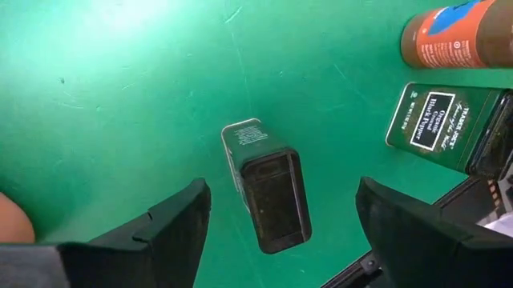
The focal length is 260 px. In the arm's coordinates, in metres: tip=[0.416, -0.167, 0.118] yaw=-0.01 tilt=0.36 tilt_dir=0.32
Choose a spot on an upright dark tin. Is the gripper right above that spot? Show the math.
Upright dark tin: at (268, 186)
Going straight down, the gripper lands at: (264, 175)
Error right in the picture ≈ 0.002 m
Error up in the picture ≈ -0.006 m
Picture right, in the arm's axes = (cos(yaw), sin(yaw)) = (cos(-0.01), sin(-0.01)) = (1.000, -0.010)
Picture up, in the arm's axes = (-sin(yaw), cos(yaw)) = (0.010, 1.000)
Move = error right × picture right + error up × picture up = 0.002 × (1.000, -0.010) + (-0.006) × (0.010, 1.000) = (0.002, -0.006) m
Target = tip + move = (0.416, -0.167) + (0.002, -0.006) = (0.418, -0.173) m
Length of the move = √(0.002² + (-0.006)²) = 0.006 m
Lined up (within 0.02 m)? 0.006 < 0.02, so yes
